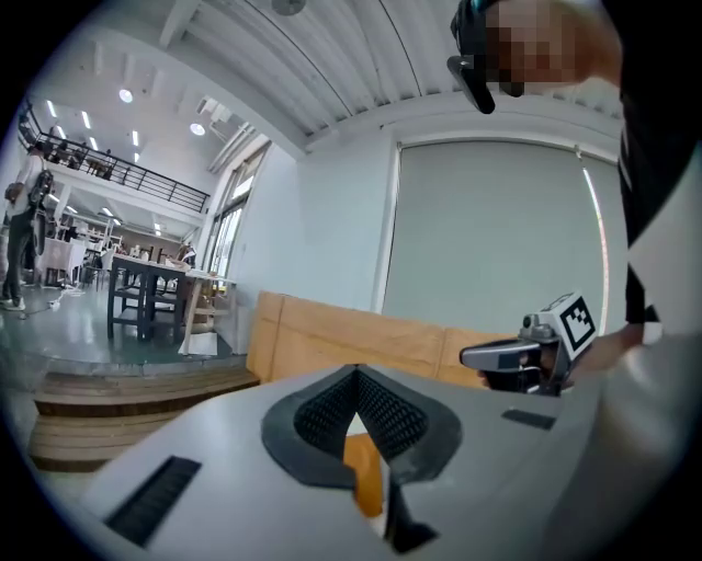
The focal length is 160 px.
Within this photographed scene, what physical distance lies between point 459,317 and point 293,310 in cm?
120.9

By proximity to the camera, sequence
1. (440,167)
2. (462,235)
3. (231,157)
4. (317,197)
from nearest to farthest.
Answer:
(462,235), (440,167), (317,197), (231,157)

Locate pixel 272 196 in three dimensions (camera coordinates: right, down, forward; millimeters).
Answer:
(-1077, -1109, 1938)

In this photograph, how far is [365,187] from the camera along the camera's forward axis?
121.8 cm

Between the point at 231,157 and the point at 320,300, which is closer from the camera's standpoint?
the point at 320,300

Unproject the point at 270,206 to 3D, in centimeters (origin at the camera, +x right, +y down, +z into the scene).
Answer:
(-107.9, -95.3, 191.2)

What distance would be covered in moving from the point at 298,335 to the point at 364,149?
1742 millimetres

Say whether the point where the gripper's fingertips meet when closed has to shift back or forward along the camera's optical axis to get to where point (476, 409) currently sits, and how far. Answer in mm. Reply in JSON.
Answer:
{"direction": "back", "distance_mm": 57}

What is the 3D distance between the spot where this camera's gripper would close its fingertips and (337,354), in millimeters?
1040

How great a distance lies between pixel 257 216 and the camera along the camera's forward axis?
2062mm

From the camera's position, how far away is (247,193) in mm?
3131

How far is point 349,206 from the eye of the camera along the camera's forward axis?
1.26 metres

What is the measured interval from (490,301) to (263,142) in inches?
233.94

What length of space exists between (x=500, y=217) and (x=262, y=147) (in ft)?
19.06

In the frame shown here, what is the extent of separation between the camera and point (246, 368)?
53.76 inches

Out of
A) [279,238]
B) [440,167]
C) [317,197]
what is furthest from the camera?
[279,238]

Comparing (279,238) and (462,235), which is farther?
(279,238)

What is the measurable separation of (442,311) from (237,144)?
21.679 feet

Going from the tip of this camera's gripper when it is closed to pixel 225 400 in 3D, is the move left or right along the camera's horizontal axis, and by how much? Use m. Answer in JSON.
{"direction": "left", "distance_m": 0.073}

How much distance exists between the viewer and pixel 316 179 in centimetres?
154.3

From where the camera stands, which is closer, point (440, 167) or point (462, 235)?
point (462, 235)

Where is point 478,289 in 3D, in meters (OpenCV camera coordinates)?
(0.790, 0.065, 0.893)

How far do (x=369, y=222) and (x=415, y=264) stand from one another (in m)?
0.44

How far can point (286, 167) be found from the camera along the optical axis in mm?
1925

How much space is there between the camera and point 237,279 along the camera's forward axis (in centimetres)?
204.7

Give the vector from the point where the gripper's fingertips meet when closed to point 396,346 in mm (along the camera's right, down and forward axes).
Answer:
(237, 330, 771)

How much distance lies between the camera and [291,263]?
1496mm
